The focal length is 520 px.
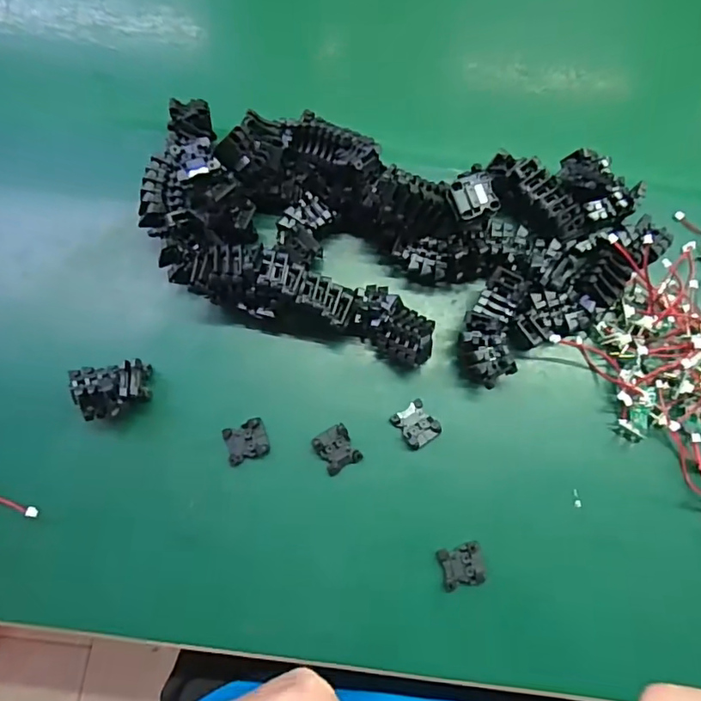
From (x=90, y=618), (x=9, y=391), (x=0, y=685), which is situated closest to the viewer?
(x=90, y=618)

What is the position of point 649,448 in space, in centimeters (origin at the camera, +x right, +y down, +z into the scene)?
(17.4, 5.7, 30.0)

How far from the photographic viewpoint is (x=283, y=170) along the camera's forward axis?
0.313 metres

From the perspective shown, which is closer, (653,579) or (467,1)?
(653,579)

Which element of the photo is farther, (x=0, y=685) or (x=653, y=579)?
(x=0, y=685)

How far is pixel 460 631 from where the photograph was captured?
0.281m

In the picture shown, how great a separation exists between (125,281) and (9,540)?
159 millimetres

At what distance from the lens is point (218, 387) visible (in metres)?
0.303

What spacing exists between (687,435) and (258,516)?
0.250 m

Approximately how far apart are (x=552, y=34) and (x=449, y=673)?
1094 mm

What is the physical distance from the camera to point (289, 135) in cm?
30.5

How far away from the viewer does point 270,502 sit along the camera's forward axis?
0.291 meters

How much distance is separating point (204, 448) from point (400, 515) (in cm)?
11.7

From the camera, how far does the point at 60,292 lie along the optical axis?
313mm

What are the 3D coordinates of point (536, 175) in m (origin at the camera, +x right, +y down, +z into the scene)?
(0.109, -0.103, 0.303)

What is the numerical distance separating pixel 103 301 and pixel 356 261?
15.7cm

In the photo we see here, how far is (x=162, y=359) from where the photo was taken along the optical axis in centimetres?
30.8

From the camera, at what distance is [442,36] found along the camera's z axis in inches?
39.57

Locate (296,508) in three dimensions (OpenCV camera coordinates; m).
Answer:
(-0.030, 0.089, 0.291)

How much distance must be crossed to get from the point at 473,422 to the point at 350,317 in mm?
96

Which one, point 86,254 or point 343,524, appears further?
point 86,254

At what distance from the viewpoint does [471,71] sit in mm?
1040

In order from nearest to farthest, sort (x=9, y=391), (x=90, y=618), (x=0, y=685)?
(x=90, y=618), (x=9, y=391), (x=0, y=685)
